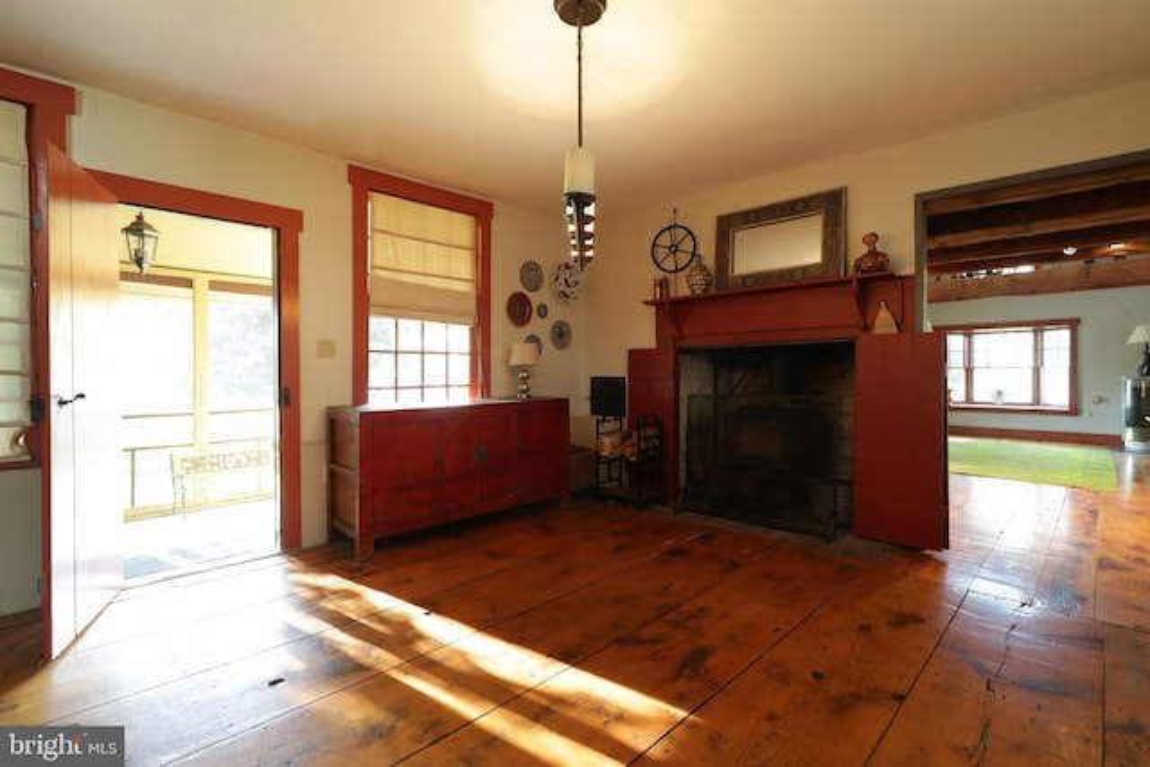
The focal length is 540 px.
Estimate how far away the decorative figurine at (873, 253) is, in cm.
347.9
